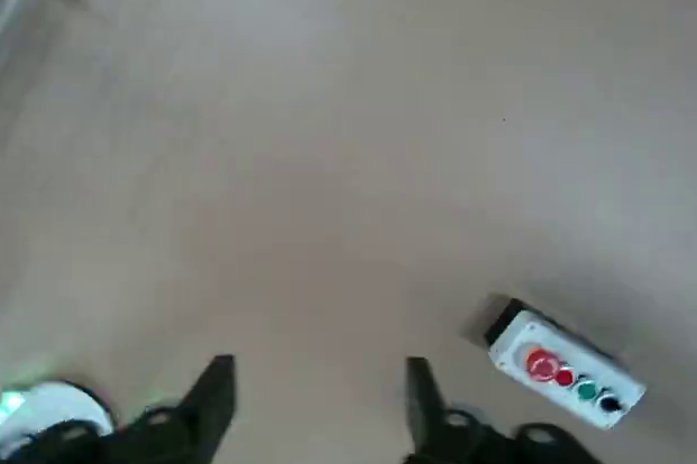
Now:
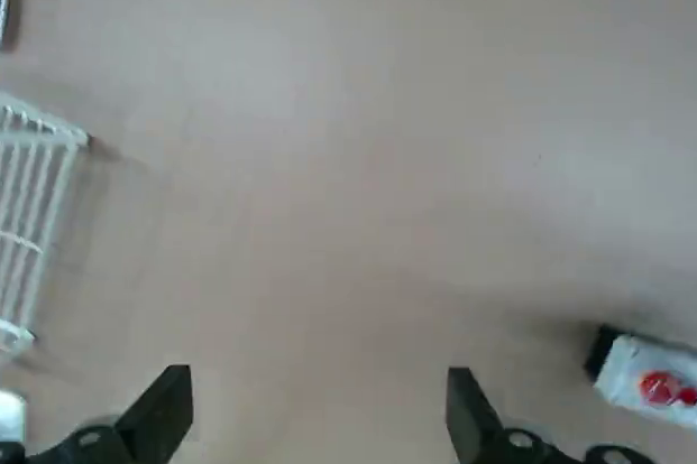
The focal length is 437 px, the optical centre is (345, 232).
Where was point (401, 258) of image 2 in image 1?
[342, 185]
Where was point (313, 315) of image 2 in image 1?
[243, 219]
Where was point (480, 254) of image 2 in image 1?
[419, 202]
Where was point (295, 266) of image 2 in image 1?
[237, 165]
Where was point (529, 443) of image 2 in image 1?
on the gripper
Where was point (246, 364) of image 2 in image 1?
[166, 252]
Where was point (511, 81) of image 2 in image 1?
[496, 35]
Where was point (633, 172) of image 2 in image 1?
[584, 160]
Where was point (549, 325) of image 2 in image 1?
[464, 287]
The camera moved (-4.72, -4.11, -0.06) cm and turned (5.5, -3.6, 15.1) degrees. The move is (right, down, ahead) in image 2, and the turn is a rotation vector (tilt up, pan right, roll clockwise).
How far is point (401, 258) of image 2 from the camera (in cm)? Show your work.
Same point in image 1: (342, 185)
Lens distortion: small
Corrected for the turn = (342, 185) rotated by (-5.5, 3.6, -15.1) degrees = (363, 225)
Shift in x = 363 - 401 = -38 px
Pixels from centre = 363 - 345 = 18 px
Depth = (focal length * move right - pixels from centre * move ahead) / shift = (437 * (-4.72) - 18 * (-0.06)) / (-38) = (-2062.64 - (-1.08)) / (-38) = -2061.56 / (-38) = 54.3 cm
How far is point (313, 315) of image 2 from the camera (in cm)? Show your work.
Same point in image 1: (243, 219)
Lens distortion: small
Corrected for the turn = (243, 219) rotated by (-5.5, 3.6, -15.1) degrees = (277, 284)
Shift in x = 277 - 313 = -36 px
Pixels from centre = 277 - 345 = -68 px
Depth = (focal length * move right - pixels from centre * move ahead) / shift = (437 * (-4.72) - (-68) * (-0.06)) / (-36) = (-2062.64 - 4.08) / (-36) = -2066.72 / (-36) = 57.4 cm
